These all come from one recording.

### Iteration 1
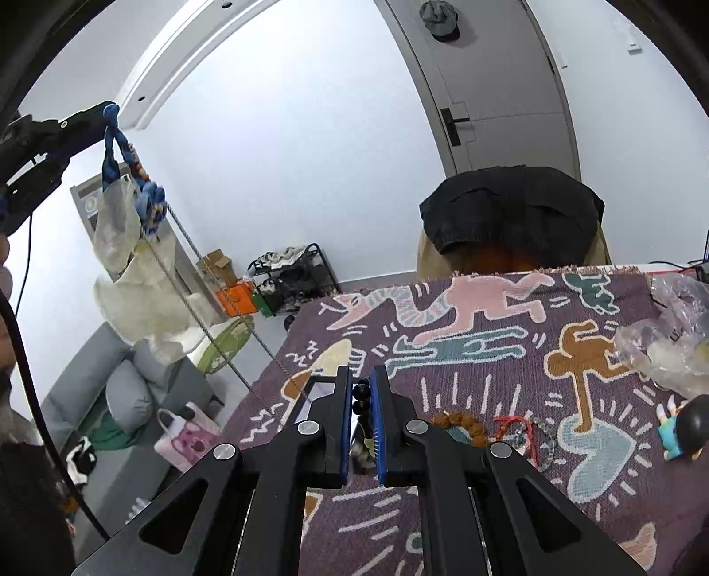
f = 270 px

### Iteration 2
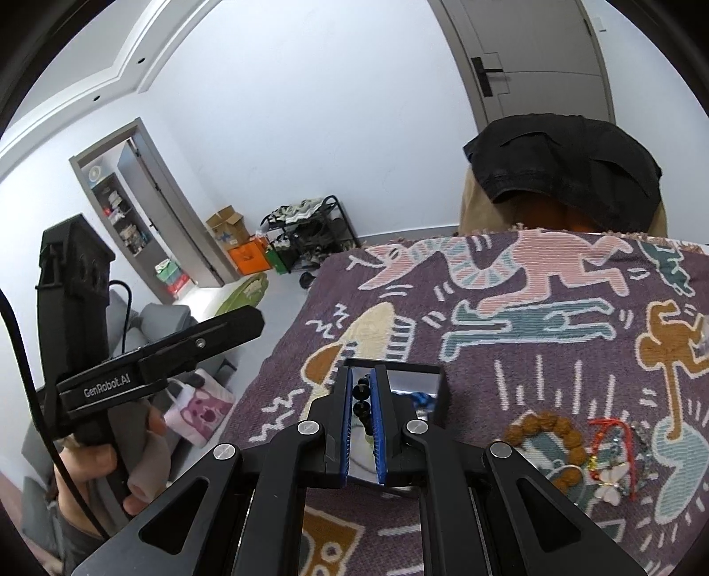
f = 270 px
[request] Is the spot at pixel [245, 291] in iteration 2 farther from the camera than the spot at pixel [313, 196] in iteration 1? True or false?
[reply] true
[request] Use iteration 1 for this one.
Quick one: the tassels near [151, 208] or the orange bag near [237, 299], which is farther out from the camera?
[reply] orange bag
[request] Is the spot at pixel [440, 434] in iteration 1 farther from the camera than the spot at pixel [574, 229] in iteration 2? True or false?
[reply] false
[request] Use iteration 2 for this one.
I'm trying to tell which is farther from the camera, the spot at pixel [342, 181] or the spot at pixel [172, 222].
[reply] spot at pixel [172, 222]
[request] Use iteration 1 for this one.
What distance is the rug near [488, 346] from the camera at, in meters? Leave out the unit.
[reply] 0.38
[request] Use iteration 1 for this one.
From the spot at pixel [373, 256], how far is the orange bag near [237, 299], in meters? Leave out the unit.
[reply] 1.46
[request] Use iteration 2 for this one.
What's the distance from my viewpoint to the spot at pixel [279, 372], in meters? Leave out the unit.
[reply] 0.37
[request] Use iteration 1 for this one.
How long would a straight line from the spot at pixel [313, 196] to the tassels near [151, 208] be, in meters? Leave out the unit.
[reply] 1.84
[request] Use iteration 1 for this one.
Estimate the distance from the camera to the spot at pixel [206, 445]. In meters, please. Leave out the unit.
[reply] 1.24
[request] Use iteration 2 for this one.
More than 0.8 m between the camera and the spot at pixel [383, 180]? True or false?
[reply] true
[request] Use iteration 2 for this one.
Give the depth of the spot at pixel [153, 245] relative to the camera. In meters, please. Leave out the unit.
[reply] 2.85
